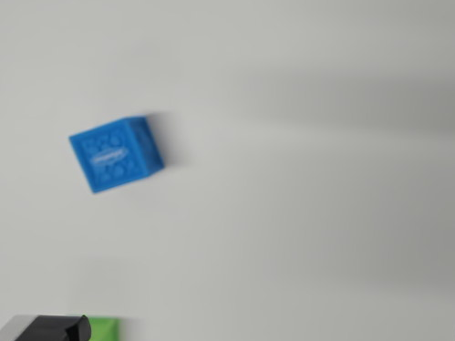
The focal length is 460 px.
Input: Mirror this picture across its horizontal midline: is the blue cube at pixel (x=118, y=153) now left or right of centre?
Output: left
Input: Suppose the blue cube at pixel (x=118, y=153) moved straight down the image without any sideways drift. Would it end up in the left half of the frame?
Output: yes
